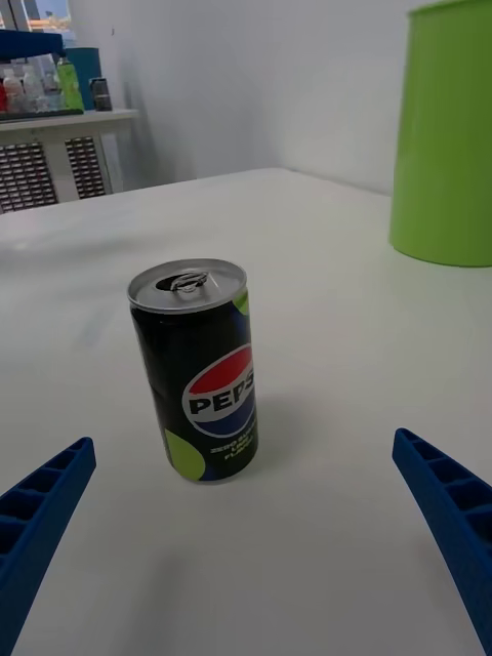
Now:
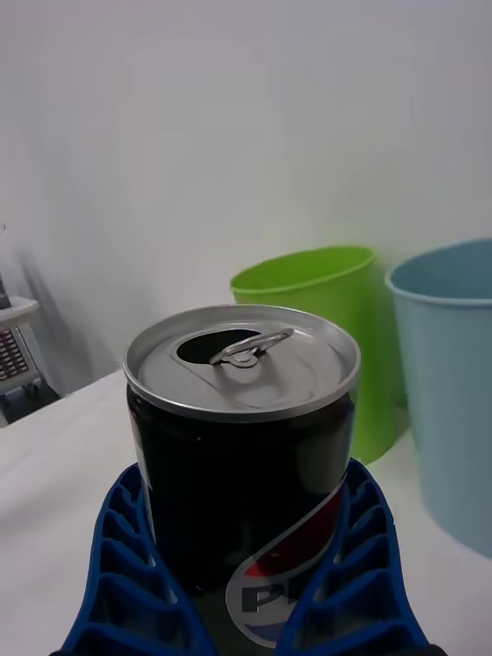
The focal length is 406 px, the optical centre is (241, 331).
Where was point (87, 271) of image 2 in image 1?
[196, 80]
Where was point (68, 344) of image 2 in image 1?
[153, 175]
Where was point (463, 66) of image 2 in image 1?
out of view
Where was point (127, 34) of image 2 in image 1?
out of view
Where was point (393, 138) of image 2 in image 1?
out of view
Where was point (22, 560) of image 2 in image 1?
[120, 269]
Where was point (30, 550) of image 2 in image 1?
[127, 265]
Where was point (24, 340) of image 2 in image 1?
[107, 172]
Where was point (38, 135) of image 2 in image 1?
out of view
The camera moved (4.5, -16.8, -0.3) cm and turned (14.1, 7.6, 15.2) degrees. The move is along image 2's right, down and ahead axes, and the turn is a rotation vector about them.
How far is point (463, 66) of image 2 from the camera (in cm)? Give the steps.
In image 1: out of view, so can't triangulate
Estimated depth: about 33.6 cm
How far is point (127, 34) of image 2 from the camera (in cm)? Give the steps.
In image 1: out of view, so can't triangulate
Estimated depth: about 64.4 cm
